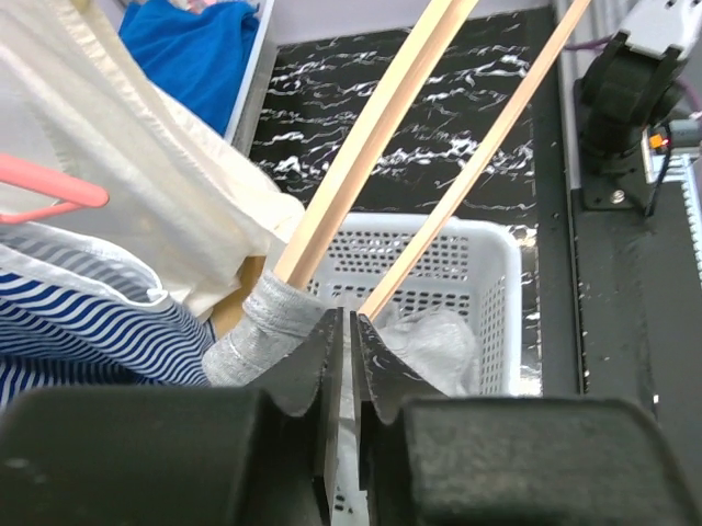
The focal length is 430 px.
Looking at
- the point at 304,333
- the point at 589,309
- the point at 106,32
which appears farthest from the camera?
the point at 589,309

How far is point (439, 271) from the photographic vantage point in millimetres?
499

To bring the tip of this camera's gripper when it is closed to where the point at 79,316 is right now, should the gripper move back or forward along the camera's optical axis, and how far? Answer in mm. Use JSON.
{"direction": "forward", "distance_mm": 104}

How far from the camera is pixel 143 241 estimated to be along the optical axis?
414 millimetres

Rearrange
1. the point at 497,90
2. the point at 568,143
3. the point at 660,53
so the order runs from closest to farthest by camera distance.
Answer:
the point at 660,53 < the point at 568,143 < the point at 497,90

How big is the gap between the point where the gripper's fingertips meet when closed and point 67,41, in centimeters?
20.9

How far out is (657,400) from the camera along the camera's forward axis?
420mm

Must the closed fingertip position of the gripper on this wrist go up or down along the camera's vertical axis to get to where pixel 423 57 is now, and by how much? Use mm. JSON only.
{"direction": "up", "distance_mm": 86}

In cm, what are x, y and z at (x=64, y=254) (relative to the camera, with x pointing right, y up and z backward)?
(-16.0, 0.7, -23.4)

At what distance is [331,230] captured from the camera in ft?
0.46

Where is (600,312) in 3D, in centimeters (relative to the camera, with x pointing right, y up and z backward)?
(27.1, -5.0, -46.4)

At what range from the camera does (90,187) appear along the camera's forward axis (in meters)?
0.19

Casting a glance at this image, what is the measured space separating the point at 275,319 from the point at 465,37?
0.68 meters

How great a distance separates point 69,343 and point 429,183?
0.45 m

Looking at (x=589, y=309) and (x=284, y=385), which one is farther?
(x=589, y=309)

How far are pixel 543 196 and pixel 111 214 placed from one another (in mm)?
485

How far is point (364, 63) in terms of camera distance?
697mm

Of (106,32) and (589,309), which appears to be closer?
(106,32)

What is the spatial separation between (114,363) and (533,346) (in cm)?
43.7

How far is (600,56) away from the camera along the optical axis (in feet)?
1.37

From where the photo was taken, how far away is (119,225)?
1.248 ft

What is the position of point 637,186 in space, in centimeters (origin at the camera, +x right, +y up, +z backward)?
(33.5, 9.4, -49.8)

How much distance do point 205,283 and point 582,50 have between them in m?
0.60

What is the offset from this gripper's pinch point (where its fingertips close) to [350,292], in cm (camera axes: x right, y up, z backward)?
(-0.1, -1.2, -39.5)

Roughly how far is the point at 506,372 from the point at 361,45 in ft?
1.94

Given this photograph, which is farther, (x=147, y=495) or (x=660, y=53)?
(x=660, y=53)

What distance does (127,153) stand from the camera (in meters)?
0.29
